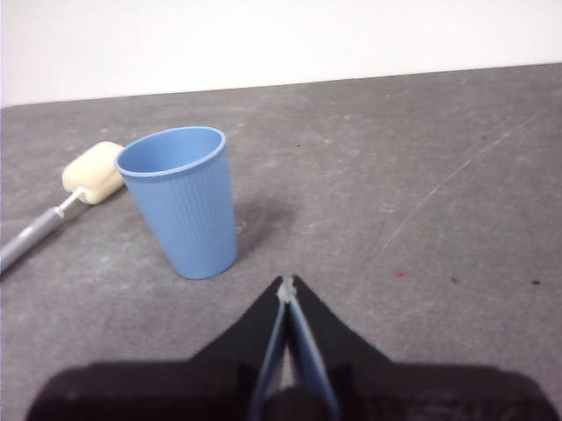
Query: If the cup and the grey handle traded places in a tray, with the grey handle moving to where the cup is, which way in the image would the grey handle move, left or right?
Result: right
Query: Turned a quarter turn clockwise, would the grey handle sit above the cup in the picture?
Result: yes
